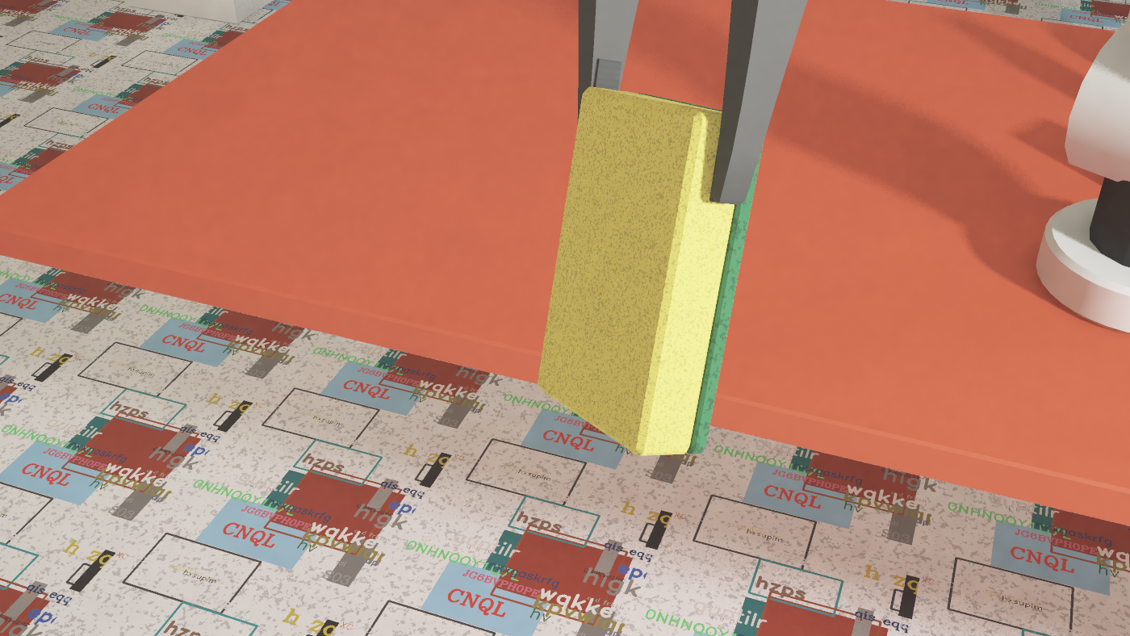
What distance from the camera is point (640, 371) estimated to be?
0.40 meters

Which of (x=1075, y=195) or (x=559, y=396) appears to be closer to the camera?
(x=559, y=396)

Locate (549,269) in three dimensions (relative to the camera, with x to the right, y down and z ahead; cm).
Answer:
(-1.1, -3.5, 88.6)

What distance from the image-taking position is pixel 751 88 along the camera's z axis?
371 millimetres

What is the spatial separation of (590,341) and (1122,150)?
512 millimetres

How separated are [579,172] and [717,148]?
0.07 m

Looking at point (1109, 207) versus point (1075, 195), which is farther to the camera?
point (1075, 195)

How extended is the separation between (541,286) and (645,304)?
470mm

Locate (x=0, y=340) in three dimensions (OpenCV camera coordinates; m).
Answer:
(-0.906, 0.036, 1.986)

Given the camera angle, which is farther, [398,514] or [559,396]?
[398,514]

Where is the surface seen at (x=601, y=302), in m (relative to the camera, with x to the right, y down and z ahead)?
(0.013, -0.005, 0.423)

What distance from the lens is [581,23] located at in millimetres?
450

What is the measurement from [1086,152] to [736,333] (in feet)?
0.84

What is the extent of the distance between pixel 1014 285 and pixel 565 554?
2.854 feet

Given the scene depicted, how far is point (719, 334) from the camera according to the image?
1.325 ft

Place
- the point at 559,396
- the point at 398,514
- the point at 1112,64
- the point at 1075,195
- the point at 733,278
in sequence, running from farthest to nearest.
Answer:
1. the point at 398,514
2. the point at 1075,195
3. the point at 1112,64
4. the point at 559,396
5. the point at 733,278

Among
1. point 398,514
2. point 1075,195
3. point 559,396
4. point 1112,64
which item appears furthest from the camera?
point 398,514

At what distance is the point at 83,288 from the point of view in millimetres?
2107

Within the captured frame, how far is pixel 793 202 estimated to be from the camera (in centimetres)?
96.5

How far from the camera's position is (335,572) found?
5.199ft

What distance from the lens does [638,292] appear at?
1.322ft

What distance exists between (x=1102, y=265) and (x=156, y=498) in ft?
4.24

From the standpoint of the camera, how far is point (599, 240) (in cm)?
42.5
